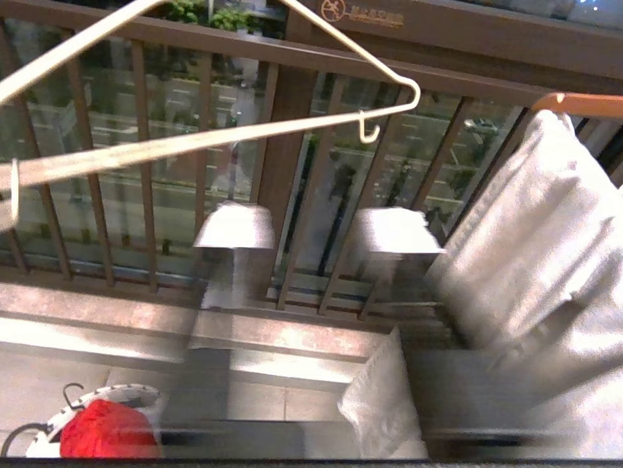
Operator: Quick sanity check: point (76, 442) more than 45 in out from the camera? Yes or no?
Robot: no
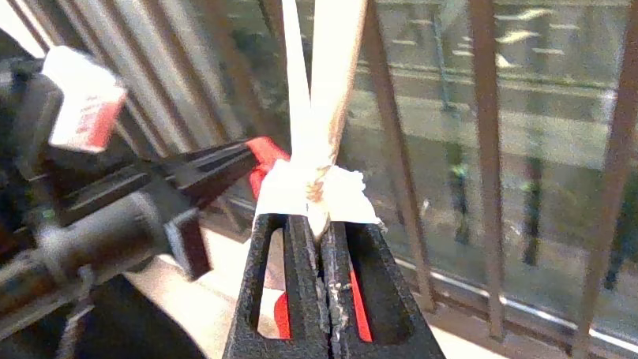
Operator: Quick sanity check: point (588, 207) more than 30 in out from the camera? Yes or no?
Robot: no
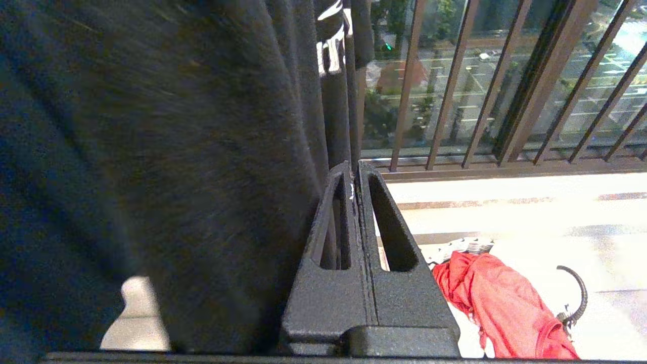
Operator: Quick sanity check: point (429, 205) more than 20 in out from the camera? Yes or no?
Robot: yes
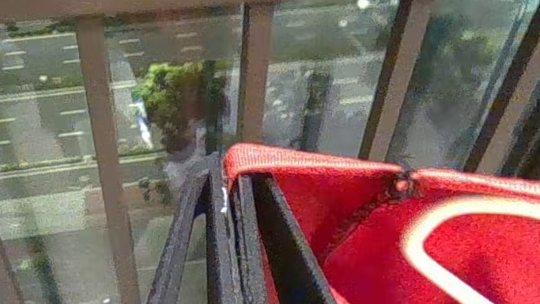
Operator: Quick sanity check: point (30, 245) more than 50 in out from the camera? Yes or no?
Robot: no
